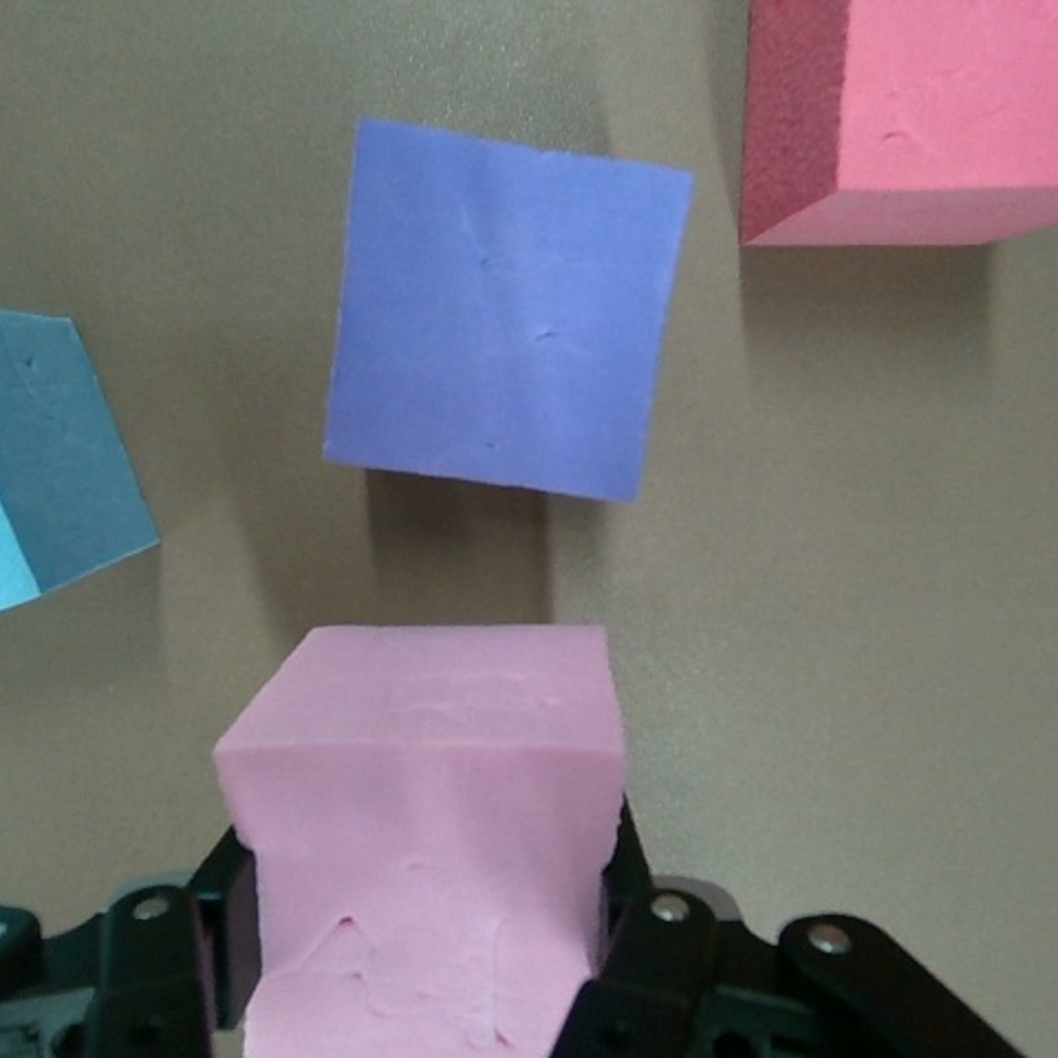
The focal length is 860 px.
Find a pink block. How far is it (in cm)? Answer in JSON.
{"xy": [424, 776], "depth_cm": 12.3}
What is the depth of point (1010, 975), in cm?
24.3
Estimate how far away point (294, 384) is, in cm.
21.5
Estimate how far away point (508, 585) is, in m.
0.224
